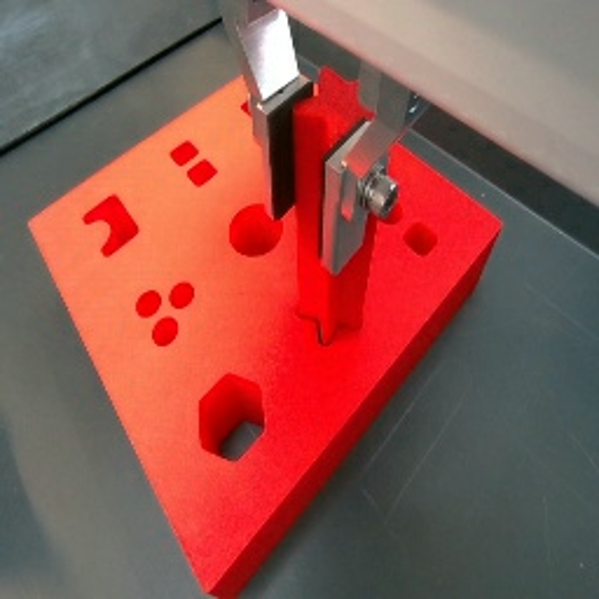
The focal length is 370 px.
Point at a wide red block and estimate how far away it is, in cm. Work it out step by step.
Location: (178, 291)
Edges: (76, 190), (370, 419)
Span in pixels = sqrt((370 - 76)**2 + (419 - 190)**2) = 373 px
Real span ~ 23.4 cm
Depth = focal length * real span / span in pixels = 370 * 23.4 / 373 = 23.2 cm
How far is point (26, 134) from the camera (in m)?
0.378
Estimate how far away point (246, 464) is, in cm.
17.0
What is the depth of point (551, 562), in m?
0.187
